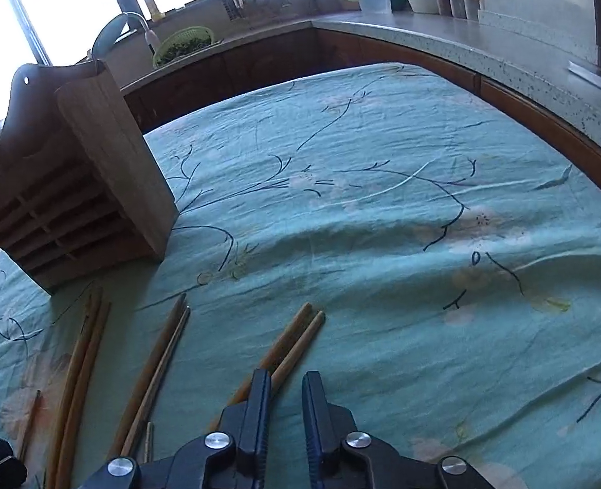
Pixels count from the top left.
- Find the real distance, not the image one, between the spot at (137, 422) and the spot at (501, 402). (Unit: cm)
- Straight line: 15.5 centimetres.
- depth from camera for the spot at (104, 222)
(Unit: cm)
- I'd estimate 17.2 centimetres.
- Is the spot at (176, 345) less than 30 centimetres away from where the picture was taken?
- Yes.
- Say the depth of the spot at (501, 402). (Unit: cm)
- Its depth is about 9.0 centimetres.
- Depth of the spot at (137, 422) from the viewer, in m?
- I'd say 0.113 metres.
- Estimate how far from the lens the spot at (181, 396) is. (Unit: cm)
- Depth: 12.3 centimetres.
